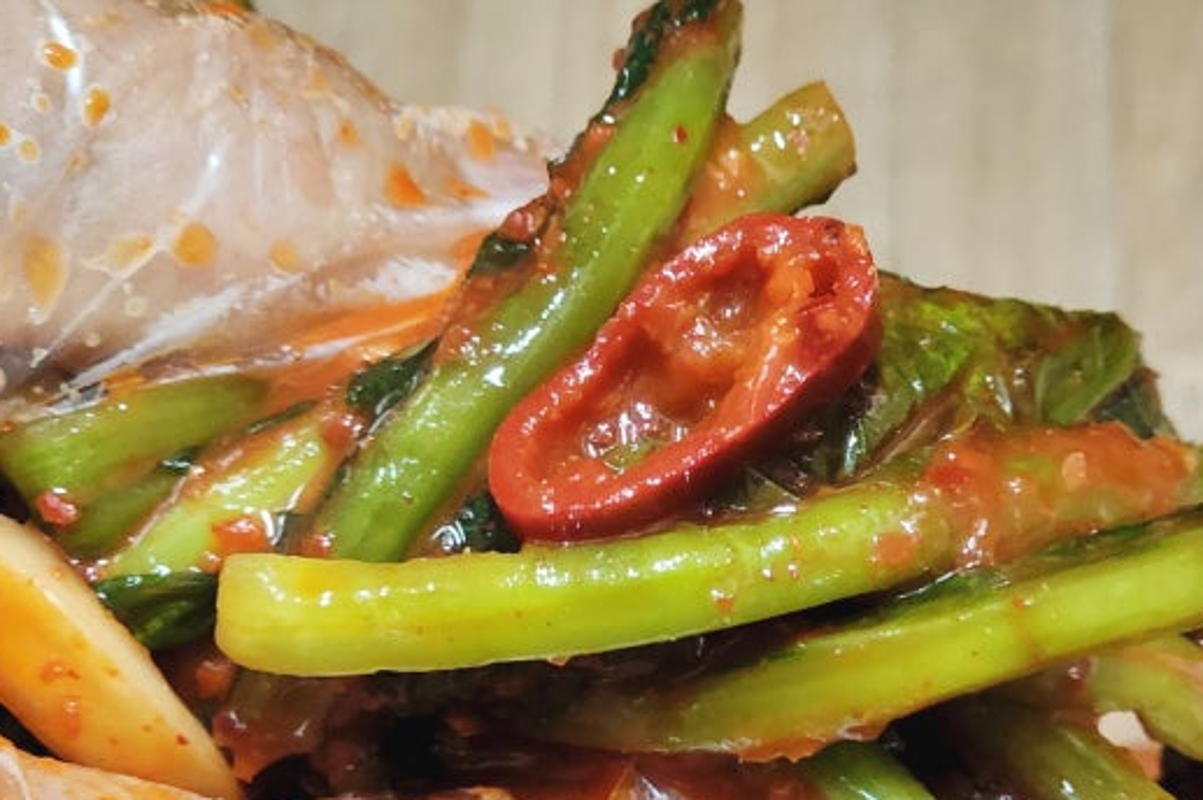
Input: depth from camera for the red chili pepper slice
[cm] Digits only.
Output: 15.5
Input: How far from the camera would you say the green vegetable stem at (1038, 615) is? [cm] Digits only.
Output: 15.1
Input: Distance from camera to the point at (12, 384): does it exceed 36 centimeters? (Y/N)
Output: N.
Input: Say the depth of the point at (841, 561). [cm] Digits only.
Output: 14.9
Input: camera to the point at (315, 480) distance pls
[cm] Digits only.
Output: 15.6
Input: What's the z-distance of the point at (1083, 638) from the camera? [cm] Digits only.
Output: 15.2
